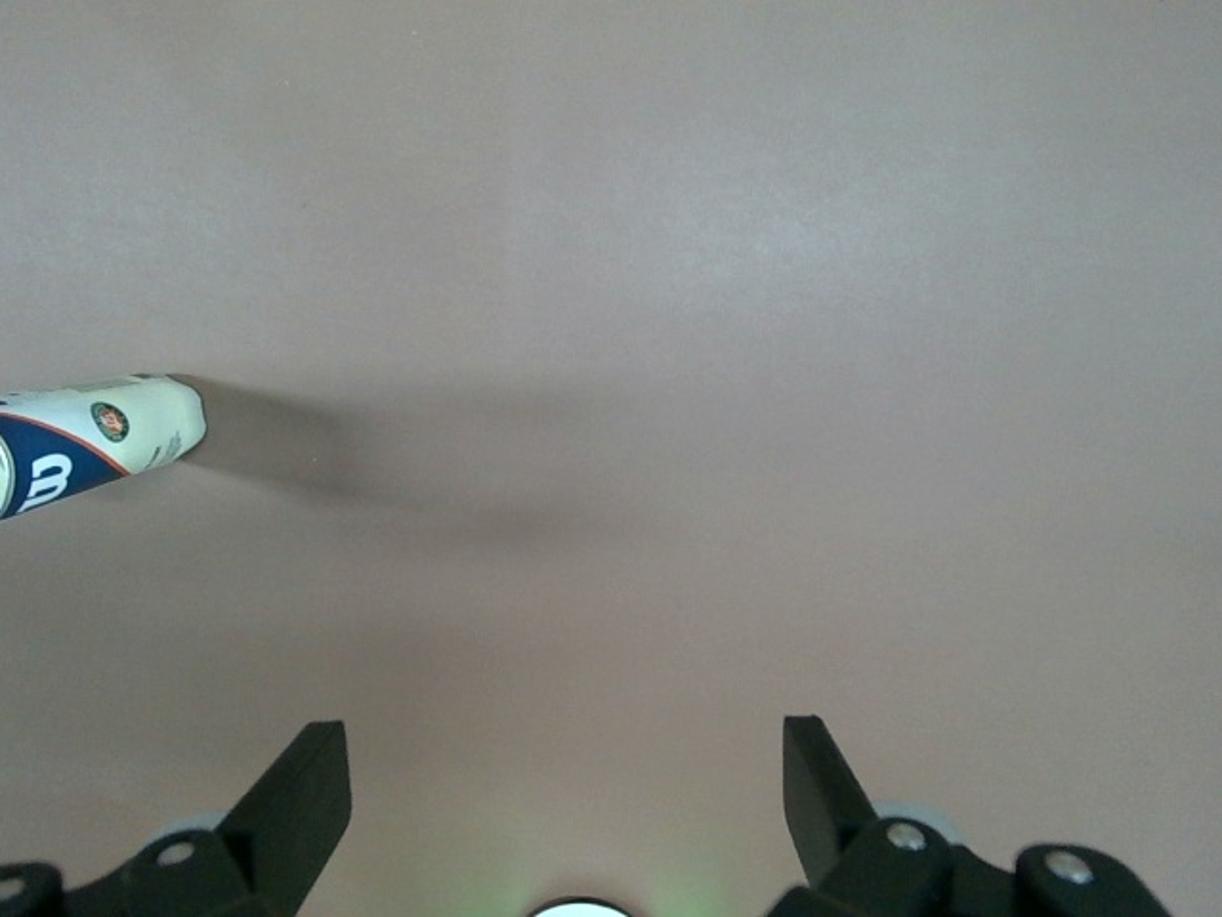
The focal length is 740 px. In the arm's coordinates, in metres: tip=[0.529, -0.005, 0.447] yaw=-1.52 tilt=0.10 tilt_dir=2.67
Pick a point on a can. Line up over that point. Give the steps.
Can: pixel (69, 440)
Going straight down, the gripper lands at: (623, 425)
Error right in the image: about -0.342 m
Error up in the image: about 0.015 m, after correcting for the viewing angle (in raw pixels, the point is below the landing spot)
Image right, in the arm's axes = (cos(yaw), sin(yaw)) = (cos(-1.52), sin(-1.52)) = (0.051, -0.999)
Image up, in the arm's axes = (-sin(yaw), cos(yaw)) = (0.999, 0.051)
Move = error right * image right + error up * image up = -0.342 * (0.051, -0.999) + 0.015 * (0.999, 0.051) = (-0.002, 0.342) m
Goal = tip + move = (0.529, -0.005) + (-0.002, 0.342) = (0.527, 0.337) m
Distance to move = sqrt((-0.002)^2 + 0.342^2) = 0.342 m
Lined up before moving (within 0.02 m)? 0.342 >= 0.02, so no
